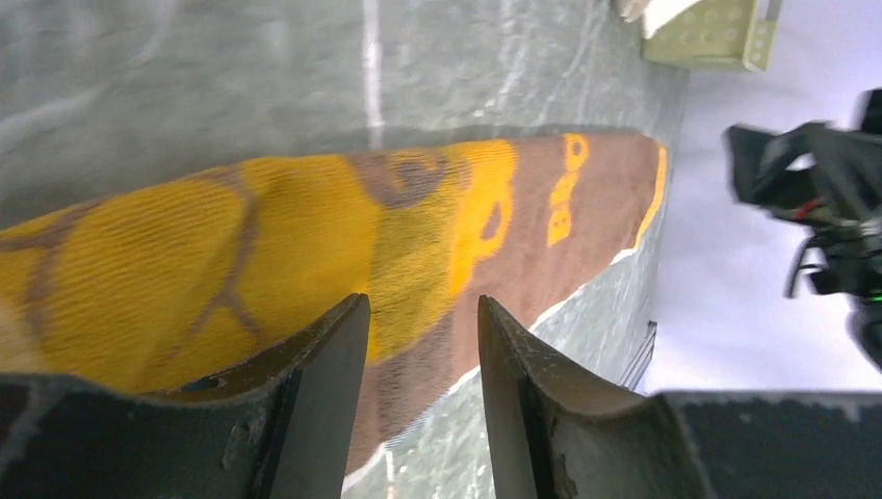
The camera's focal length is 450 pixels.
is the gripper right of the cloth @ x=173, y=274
Yep
